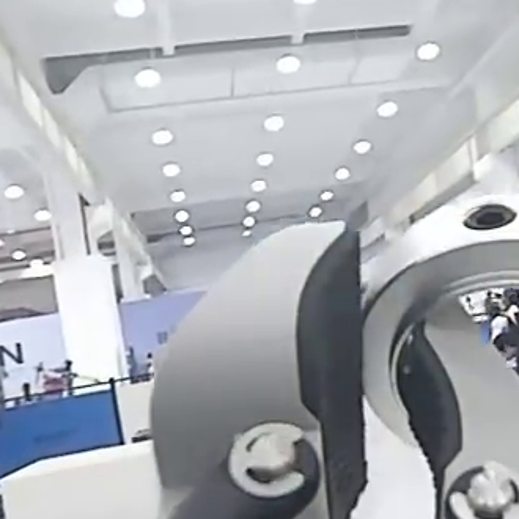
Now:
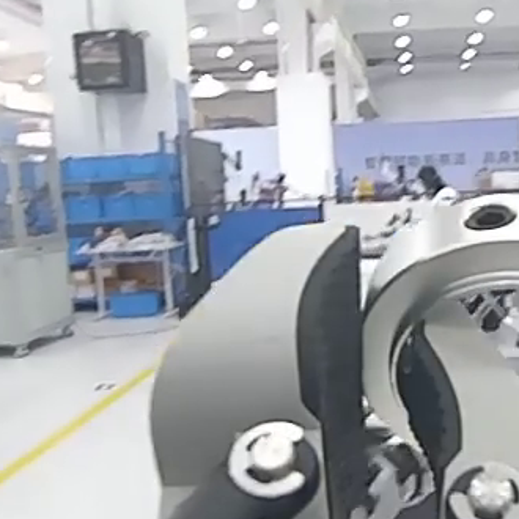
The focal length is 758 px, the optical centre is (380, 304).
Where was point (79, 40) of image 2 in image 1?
out of view
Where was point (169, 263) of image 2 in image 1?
out of view
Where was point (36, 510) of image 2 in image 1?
out of view
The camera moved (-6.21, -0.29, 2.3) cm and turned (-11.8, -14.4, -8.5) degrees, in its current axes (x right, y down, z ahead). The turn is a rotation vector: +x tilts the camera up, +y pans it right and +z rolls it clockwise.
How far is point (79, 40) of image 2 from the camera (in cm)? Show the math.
Same point in image 1: out of view, so can't triangulate
Estimated depth ≈ 587.8 cm
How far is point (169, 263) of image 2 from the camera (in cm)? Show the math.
Same point in image 1: out of view, so can't triangulate
Estimated depth ≈ 664.8 cm
